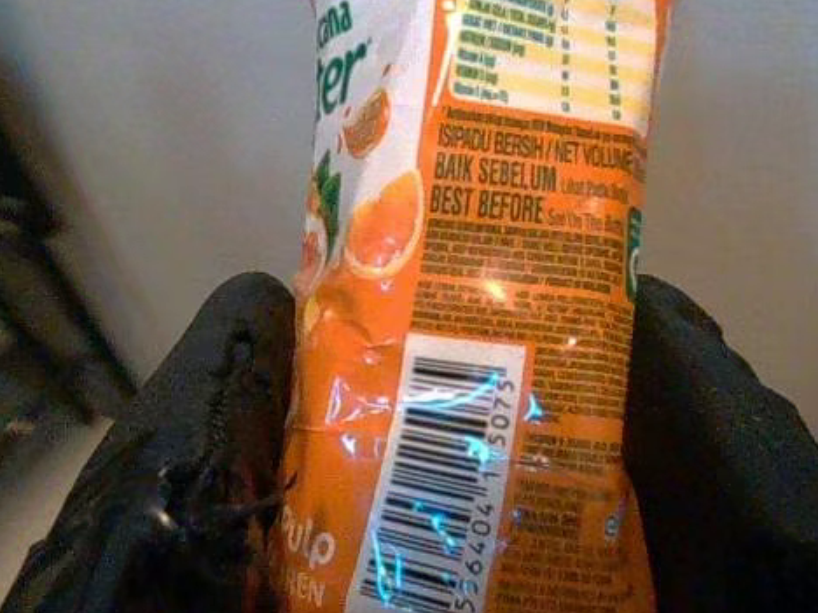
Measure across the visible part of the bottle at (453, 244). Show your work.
Physical size ≈ 3.6 cm
Edges: (303, 238), (636, 253)
Size in the image = √((636 − 303)² + (253 − 238)²) = 333 px
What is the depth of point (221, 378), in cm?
7.1
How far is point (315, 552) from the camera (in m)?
0.067
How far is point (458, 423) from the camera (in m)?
0.067
